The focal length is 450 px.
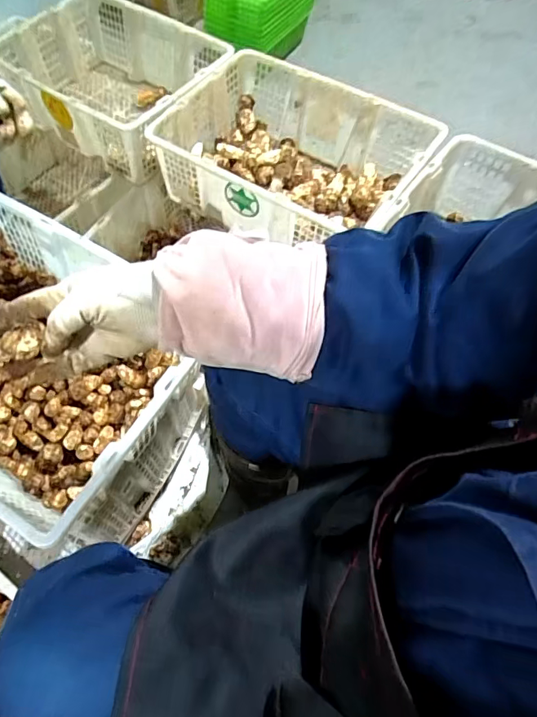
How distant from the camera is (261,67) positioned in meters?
1.032

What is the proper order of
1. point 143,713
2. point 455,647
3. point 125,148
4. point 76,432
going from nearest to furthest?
1. point 455,647
2. point 143,713
3. point 76,432
4. point 125,148

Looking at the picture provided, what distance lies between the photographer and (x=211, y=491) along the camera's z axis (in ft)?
2.842

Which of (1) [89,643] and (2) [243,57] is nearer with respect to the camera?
(1) [89,643]

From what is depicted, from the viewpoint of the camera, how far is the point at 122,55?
123.4 cm

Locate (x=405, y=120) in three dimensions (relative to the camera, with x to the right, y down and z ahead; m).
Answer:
(0.259, -0.476, 0.968)

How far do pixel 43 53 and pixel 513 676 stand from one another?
1468 millimetres

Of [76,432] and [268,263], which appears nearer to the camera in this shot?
[268,263]

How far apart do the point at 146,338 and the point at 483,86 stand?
1702 mm

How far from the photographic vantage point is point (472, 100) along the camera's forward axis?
5.199ft

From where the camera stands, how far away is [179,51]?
1.122 meters

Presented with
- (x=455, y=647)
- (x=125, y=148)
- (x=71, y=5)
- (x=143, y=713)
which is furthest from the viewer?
(x=71, y=5)

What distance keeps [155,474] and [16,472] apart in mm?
263

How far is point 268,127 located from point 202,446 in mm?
761

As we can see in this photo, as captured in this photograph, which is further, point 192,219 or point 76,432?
point 192,219

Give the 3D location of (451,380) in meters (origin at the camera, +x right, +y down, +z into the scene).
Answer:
(0.122, 0.016, 0.340)

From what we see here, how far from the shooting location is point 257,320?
1.125 ft

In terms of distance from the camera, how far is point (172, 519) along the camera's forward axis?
82.4 cm

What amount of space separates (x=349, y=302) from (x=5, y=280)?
0.628m

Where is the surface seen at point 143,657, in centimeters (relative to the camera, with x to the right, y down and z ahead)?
(-9.3, 21.7, 31.3)

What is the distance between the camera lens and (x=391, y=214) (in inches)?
32.10

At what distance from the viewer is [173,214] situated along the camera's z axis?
1.179m

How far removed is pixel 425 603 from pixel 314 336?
0.200m
